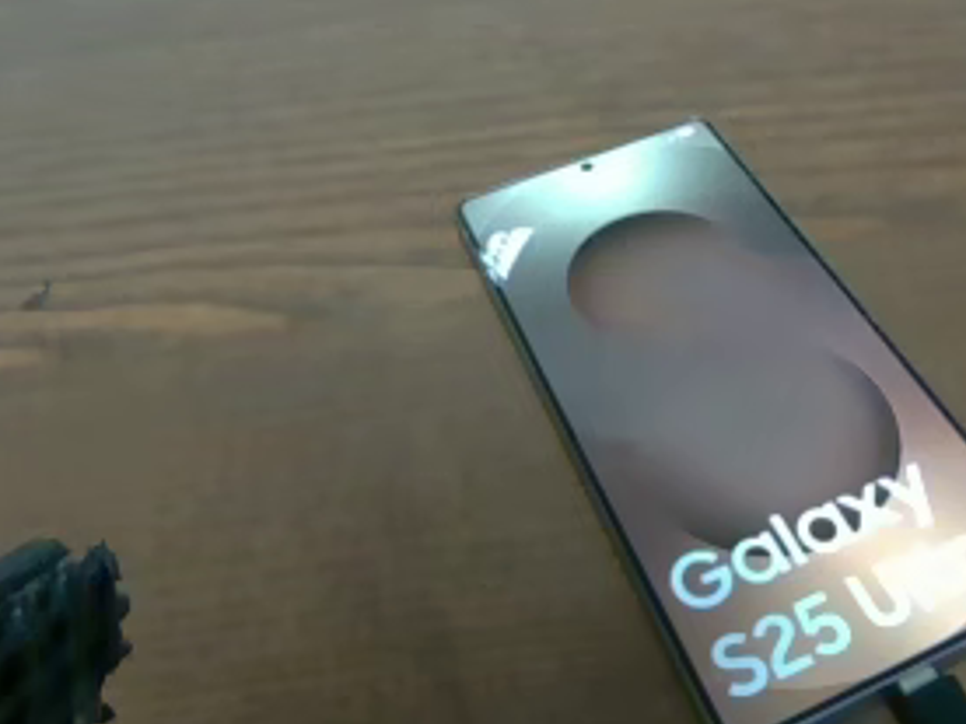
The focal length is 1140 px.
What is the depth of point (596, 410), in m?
0.26
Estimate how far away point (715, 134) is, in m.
0.32
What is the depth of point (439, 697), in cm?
21.5
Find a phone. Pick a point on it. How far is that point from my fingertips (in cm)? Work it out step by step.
Where the fingertips would meet: pixel (596, 609), depth: about 9.5 cm
Phone: pixel (834, 543), depth: about 22.8 cm
Forward = object depth - fingertip depth = 22.8 - 9.5 = 13.3 cm
Right of the fingertips: about 4.6 cm
Down from the fingertips: about 3.4 cm
Distance = sqrt(forward^2 + right^2 + down^2) = sqrt(13.3^2 + 4.6^2 + 3.4^2) = 14.5 cm
